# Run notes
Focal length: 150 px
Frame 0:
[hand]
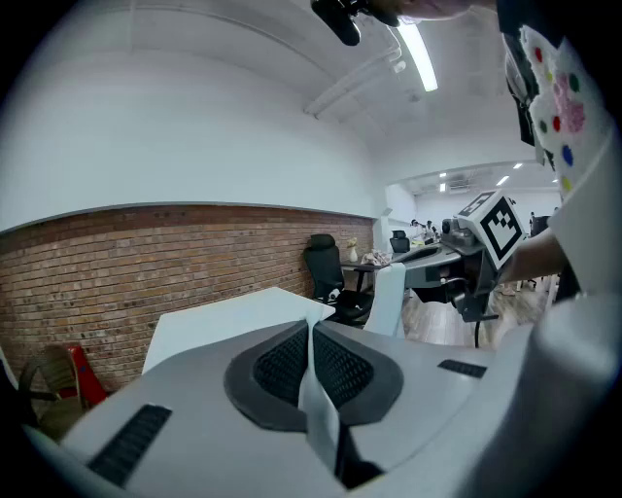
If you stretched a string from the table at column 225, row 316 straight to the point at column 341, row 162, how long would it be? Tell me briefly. Around 89.8 inches.
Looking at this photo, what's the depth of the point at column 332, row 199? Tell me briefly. 70.6 inches from the camera.
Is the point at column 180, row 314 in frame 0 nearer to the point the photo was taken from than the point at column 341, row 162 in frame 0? Yes
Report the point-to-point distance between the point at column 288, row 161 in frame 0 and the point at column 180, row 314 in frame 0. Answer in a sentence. I'd say 60.3 inches.
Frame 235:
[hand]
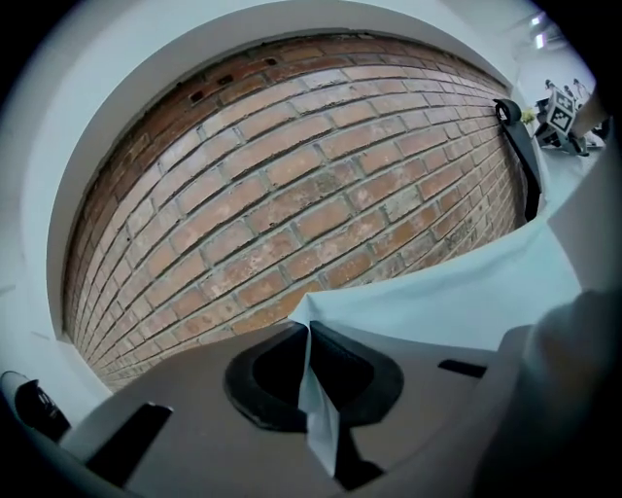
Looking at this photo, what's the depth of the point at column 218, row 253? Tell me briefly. 10.5 inches or so.
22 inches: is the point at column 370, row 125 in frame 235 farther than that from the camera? No
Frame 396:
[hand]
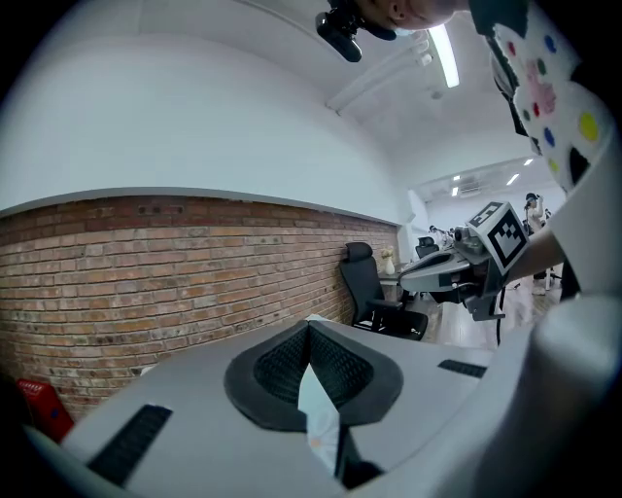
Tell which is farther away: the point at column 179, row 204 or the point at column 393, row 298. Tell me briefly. Probably the point at column 393, row 298.
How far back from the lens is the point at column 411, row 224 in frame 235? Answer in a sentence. The camera is 12.1 inches from the point at column 411, row 224 in frame 235.
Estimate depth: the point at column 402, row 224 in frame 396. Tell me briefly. Around 95.4 inches.
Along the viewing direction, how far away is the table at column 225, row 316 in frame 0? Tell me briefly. Close to 26.7 inches.
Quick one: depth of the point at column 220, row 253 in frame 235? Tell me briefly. 10.5 inches, roughly.
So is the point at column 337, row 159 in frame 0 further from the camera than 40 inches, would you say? Yes
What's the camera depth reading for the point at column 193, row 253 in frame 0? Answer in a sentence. I'd estimate 36.0 inches.
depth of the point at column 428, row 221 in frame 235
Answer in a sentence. The depth is 12.3 inches.
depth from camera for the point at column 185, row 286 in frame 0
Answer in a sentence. The depth is 34.0 inches.
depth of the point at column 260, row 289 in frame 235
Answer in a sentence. It's roughly 11.4 inches from the lens.
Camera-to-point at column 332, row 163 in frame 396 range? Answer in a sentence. The depth is 46.9 inches.
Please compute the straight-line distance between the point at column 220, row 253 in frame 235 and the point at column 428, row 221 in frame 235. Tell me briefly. About 19.5 inches.
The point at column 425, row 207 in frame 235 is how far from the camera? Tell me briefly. 12.0 inches or so.
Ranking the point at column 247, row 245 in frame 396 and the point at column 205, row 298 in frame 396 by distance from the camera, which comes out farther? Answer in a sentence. The point at column 247, row 245 in frame 396 is farther.
